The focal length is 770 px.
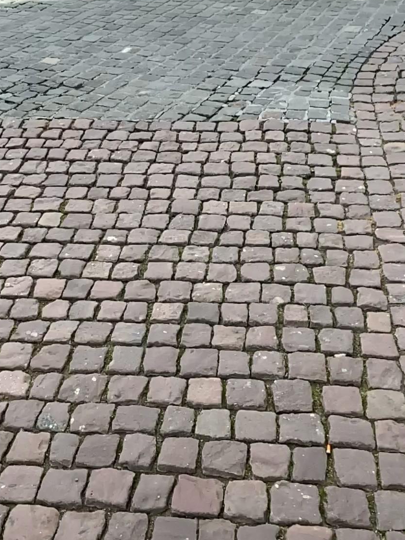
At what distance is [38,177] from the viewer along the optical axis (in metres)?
3.23

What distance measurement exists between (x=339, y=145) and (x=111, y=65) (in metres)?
1.61

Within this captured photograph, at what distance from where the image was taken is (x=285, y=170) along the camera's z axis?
3.22m

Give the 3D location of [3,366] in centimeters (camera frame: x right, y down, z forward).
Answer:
(-57, 27, 222)

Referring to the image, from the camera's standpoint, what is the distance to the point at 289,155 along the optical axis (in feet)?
11.0

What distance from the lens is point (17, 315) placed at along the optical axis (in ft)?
7.93

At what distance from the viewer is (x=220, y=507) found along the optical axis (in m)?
1.78

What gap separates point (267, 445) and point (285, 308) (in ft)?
1.88

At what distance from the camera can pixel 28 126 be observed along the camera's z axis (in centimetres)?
369

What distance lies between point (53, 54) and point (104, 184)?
5.74 feet

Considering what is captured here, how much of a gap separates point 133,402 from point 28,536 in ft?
1.53

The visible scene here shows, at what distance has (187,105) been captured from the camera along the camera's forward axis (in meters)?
3.86

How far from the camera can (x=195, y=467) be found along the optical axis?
188 centimetres

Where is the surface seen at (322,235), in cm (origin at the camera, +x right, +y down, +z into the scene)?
(43, -12, 276)

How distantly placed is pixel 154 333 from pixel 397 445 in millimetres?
778

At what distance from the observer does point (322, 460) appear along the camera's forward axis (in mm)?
1891

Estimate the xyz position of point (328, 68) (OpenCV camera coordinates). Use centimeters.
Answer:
(71, -113, 425)
